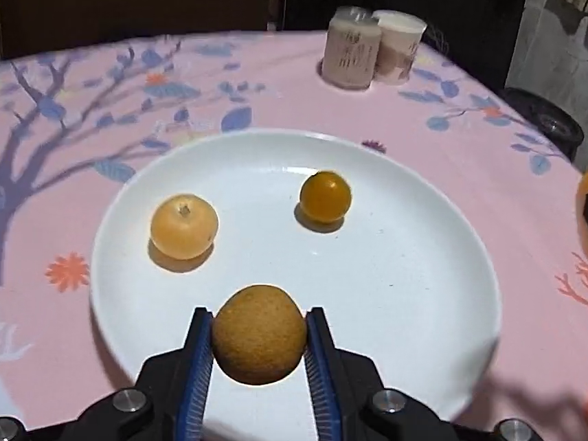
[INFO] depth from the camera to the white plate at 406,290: 274 millimetres
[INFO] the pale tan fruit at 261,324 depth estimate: 109 millimetres
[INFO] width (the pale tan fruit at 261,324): 26 millimetres
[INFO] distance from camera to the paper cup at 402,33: 469 millimetres
